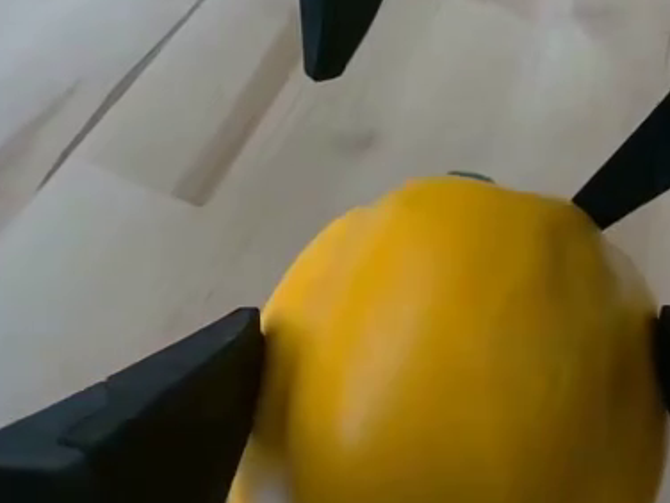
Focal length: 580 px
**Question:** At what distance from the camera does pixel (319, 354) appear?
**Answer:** 0.09 m

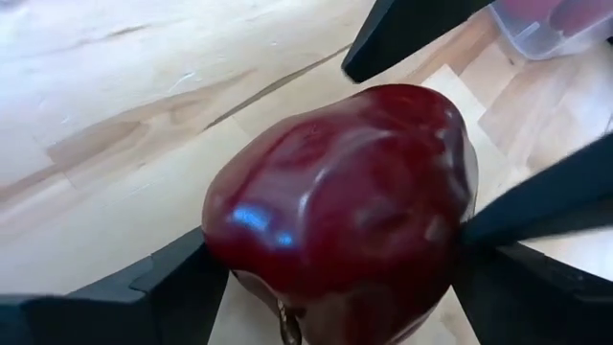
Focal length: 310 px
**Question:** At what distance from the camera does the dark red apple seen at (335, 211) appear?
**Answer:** 0.07 m

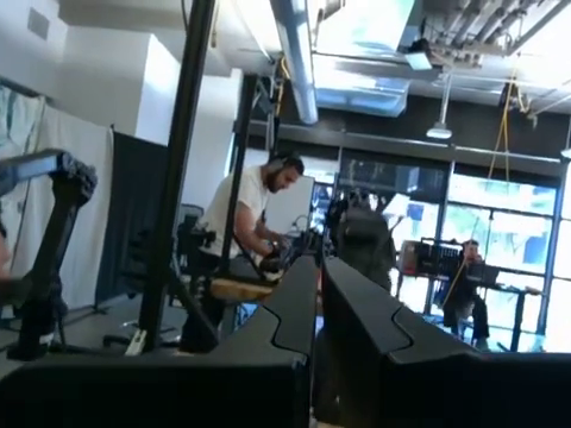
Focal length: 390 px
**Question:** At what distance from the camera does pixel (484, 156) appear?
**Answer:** 3.52 m

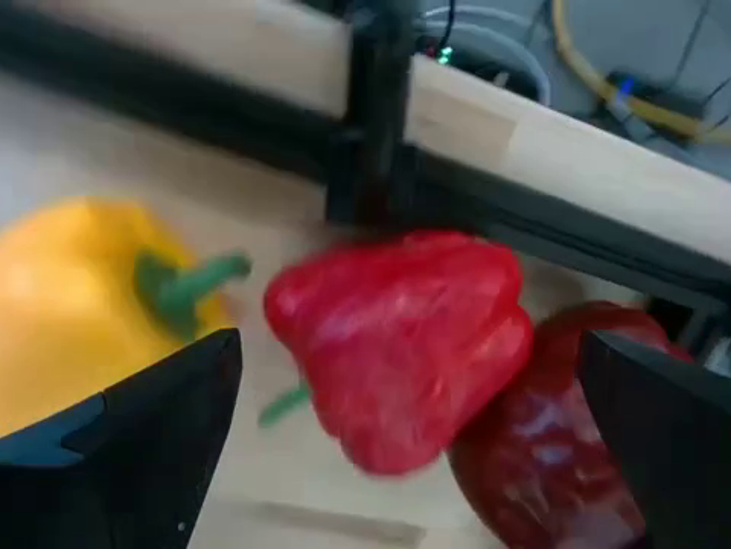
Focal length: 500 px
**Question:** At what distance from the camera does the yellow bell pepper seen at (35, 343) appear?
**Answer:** 0.12 m

